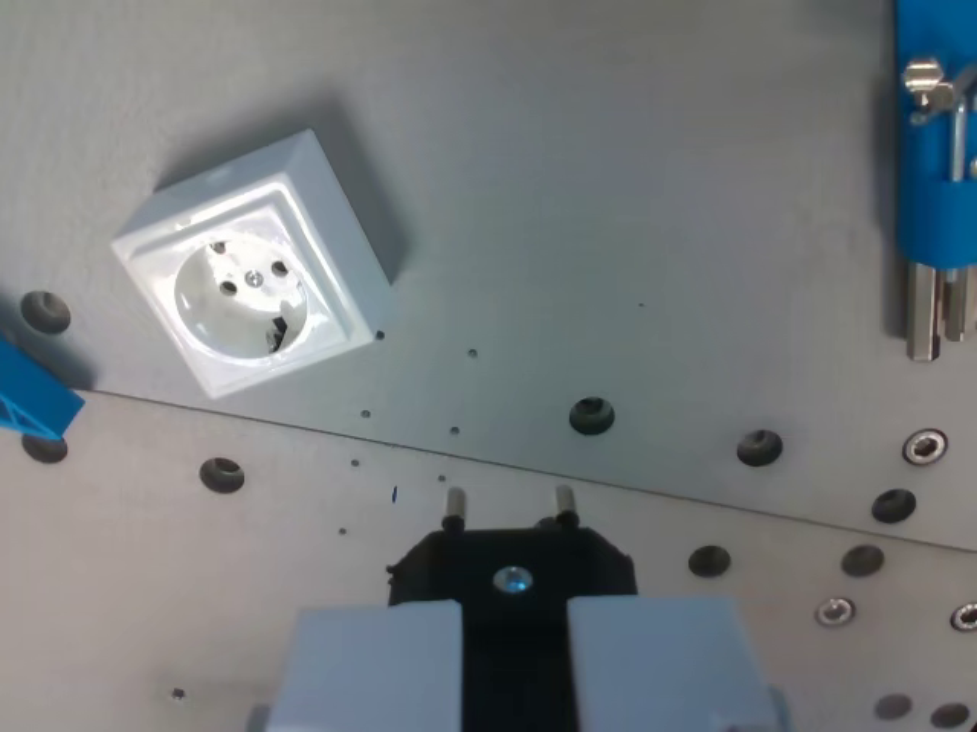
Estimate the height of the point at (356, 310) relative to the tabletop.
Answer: About 4.9 cm
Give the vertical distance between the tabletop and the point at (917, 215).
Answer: About 1.6 cm
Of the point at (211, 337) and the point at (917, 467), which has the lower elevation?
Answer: The point at (917, 467)
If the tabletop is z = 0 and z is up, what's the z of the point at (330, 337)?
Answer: About 5.3 cm
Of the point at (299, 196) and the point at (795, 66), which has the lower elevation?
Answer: The point at (795, 66)
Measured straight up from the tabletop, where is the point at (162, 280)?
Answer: About 5.2 cm
